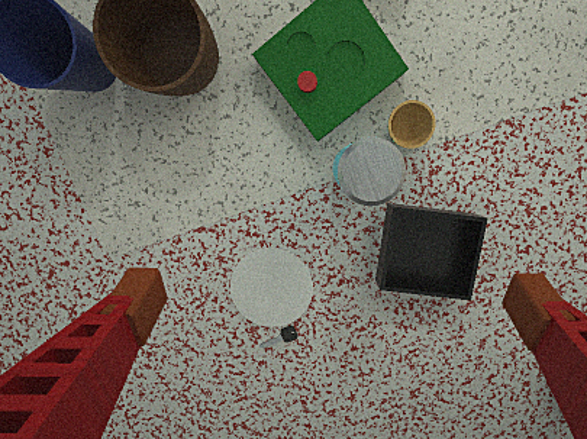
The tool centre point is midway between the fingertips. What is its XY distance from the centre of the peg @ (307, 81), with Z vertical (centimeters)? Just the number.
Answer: 12
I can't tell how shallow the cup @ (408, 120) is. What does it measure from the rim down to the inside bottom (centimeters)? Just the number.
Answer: 3
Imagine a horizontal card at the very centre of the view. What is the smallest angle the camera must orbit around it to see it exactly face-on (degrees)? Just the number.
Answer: 11
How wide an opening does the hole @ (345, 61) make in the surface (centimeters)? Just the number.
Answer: 4
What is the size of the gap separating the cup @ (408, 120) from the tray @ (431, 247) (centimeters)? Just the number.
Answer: 6
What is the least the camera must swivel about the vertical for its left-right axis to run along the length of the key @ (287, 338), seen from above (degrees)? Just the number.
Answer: 24
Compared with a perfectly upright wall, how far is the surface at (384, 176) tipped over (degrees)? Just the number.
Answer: 90
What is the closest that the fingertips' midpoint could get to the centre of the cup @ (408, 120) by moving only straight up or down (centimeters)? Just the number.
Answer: 11
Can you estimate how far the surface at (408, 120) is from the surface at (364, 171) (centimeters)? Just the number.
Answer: 15
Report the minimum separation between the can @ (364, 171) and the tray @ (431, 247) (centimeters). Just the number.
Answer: 3
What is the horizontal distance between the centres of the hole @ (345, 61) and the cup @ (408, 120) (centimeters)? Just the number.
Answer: 9
